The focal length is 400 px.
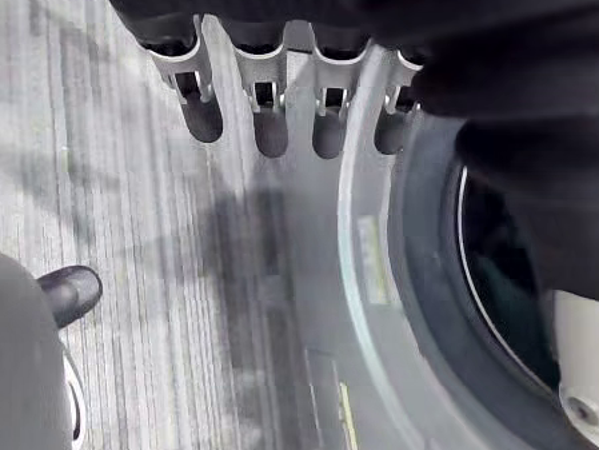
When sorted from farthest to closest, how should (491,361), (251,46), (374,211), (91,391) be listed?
1. (91,391)
2. (374,211)
3. (491,361)
4. (251,46)

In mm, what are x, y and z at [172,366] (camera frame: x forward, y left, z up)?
(585, 170, -192)

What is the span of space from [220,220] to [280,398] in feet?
0.917

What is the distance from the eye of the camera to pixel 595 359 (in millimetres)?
64

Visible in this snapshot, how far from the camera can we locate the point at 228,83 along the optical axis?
0.657 metres

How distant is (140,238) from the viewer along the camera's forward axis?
592 millimetres

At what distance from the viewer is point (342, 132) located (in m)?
0.161

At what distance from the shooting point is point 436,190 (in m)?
0.363

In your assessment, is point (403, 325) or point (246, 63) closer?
point (246, 63)

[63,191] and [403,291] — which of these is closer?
[403,291]

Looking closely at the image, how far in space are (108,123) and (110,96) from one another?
4.0 centimetres

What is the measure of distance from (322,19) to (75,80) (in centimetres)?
61.8

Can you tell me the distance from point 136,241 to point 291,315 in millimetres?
248

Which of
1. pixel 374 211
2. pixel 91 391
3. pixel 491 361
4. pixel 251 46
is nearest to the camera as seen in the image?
pixel 251 46

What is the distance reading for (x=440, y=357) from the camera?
33.0 cm

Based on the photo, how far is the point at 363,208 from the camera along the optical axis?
0.412 meters

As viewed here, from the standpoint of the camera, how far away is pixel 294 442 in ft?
2.018

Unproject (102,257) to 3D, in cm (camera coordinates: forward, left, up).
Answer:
(57.7, 26.0, -4.2)

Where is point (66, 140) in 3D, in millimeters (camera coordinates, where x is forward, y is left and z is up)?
(579, 310, 114)

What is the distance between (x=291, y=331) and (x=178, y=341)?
161mm

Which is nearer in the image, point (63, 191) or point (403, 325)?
point (403, 325)

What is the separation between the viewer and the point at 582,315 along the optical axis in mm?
61
